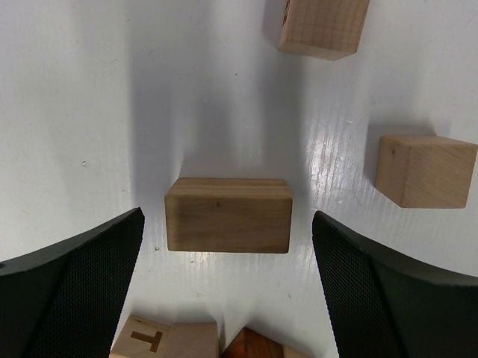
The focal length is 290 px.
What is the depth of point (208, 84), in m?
0.146
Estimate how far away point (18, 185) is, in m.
0.164
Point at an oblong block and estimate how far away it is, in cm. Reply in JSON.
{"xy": [228, 215], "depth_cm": 13.5}
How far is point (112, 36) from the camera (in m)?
0.140
